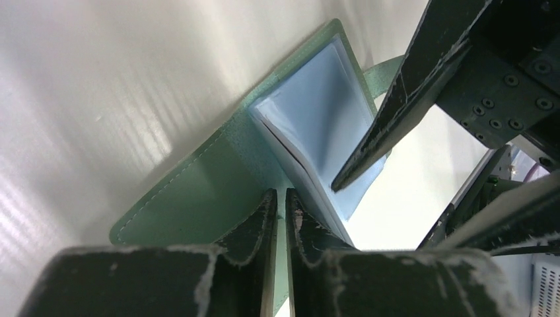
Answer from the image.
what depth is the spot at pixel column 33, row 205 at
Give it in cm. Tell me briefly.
Maybe 9 centimeters.
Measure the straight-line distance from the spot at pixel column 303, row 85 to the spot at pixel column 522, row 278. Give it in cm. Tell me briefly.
Straight line: 70 centimeters.
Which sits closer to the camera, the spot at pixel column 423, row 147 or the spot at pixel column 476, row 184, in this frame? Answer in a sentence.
The spot at pixel column 423, row 147 is closer.
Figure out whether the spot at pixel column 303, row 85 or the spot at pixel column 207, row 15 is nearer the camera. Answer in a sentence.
It's the spot at pixel column 207, row 15.
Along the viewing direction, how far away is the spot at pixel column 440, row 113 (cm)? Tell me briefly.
Roughly 27 centimeters.
